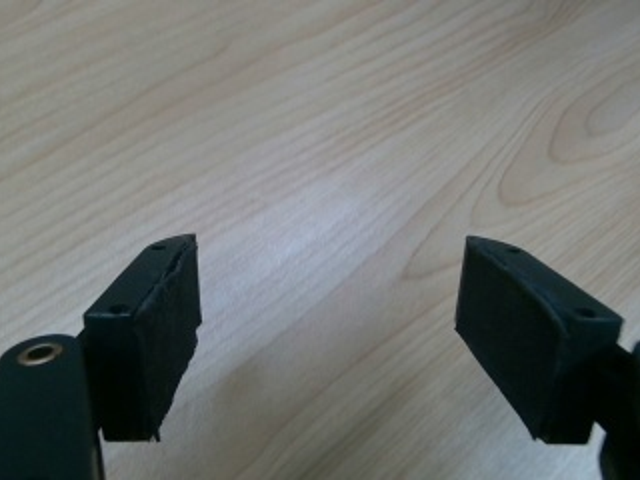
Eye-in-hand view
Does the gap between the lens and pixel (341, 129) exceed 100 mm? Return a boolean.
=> true
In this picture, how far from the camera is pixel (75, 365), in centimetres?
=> 6.1 cm, roughly.
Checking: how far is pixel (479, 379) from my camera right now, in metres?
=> Somewhere near 0.123 m.
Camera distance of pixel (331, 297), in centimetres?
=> Somewhere near 13.3 cm.
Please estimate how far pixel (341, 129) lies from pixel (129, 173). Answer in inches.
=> That's roughly 3.2 in.
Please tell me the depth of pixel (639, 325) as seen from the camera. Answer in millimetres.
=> It's roughly 133 mm from the lens.
